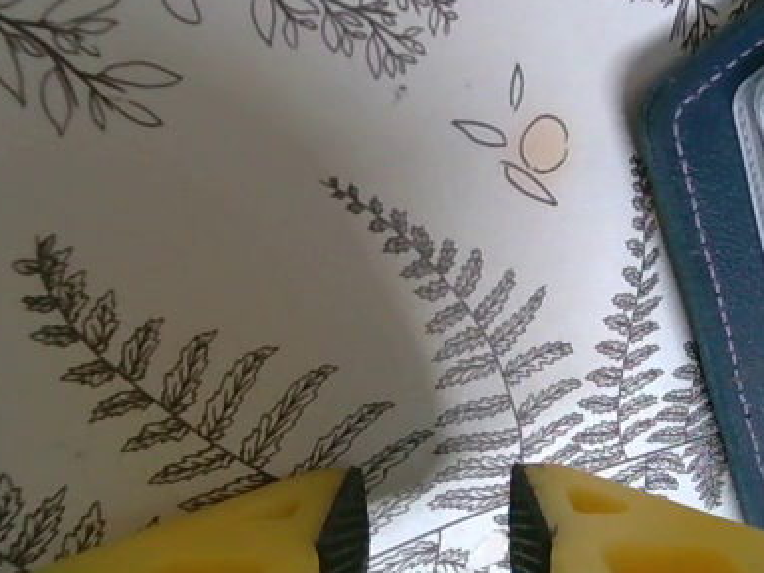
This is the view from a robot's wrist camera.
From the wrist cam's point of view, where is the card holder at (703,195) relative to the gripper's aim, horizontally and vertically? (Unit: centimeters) 3.5 centimeters right and 3.0 centimeters up, roughly.
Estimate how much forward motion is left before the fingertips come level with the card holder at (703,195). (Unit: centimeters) Estimated 2.4 centimeters.
